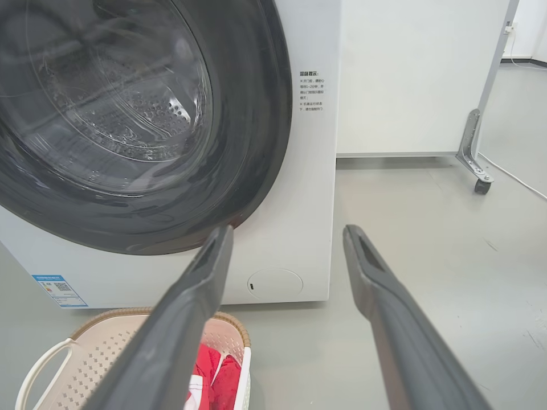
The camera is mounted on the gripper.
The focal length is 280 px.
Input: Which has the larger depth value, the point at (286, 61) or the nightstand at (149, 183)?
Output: No nightstand in this image
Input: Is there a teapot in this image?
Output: No
Input: So which is further, the point at (423, 160) or the basket at (98, 347)?
Output: point at (423, 160)
